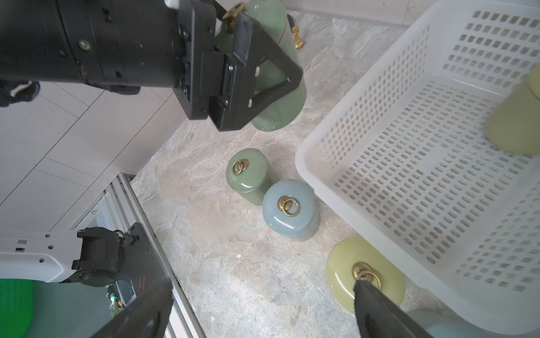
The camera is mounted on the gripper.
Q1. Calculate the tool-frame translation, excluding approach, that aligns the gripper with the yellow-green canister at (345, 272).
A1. right: 9.6 centimeters / down: 10.3 centimeters

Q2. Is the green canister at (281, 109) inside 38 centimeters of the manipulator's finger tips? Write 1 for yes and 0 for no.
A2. 1

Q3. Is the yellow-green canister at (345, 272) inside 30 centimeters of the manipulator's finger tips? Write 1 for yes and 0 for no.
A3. 1

